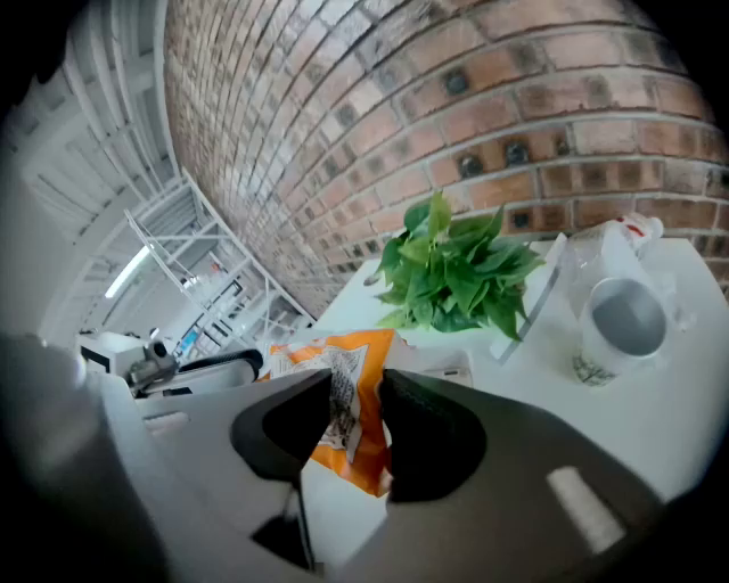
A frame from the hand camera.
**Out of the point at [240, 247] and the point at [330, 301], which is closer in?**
The point at [330, 301]

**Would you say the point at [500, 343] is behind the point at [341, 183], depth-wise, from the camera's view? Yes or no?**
No

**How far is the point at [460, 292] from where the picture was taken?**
Roughly 15.9 cm

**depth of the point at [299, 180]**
Roughly 45.2 cm

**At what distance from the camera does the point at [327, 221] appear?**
Roughly 52.8 cm

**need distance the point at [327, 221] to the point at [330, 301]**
Roughly 62.8 cm

